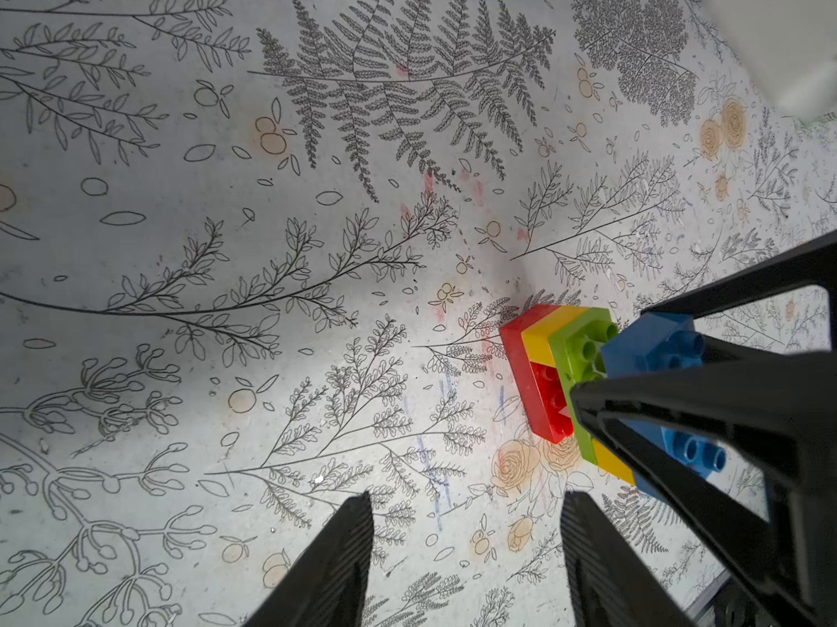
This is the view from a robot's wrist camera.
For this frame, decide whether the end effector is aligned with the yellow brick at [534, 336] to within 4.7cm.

Yep.

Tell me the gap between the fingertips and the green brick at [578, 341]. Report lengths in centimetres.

roughly 9.4cm

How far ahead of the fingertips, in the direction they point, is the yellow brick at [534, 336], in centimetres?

9.0cm in the pointing direction.

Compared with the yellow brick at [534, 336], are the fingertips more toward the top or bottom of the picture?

The fingertips are nearer the bottom of the picture than the yellow brick at [534, 336].

